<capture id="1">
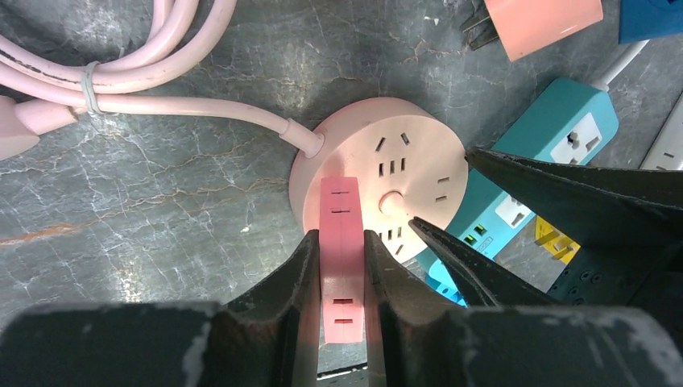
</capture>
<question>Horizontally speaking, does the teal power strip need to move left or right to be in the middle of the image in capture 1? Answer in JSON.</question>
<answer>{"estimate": "left"}</answer>
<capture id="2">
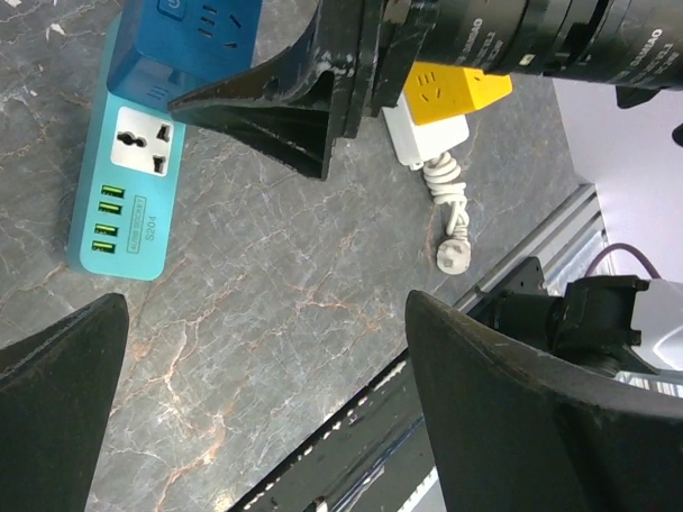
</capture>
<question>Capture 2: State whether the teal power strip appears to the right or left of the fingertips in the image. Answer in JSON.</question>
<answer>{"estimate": "left"}</answer>
